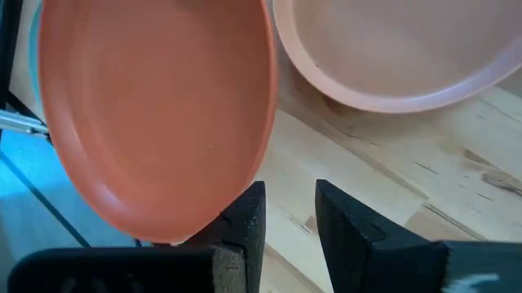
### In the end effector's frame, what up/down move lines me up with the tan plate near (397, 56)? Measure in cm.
Move 5.0 centimetres up.

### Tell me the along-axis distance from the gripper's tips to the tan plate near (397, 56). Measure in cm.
About 11.5 centimetres along the axis.

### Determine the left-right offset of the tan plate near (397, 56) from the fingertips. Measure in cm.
About 8.9 centimetres right, I think.

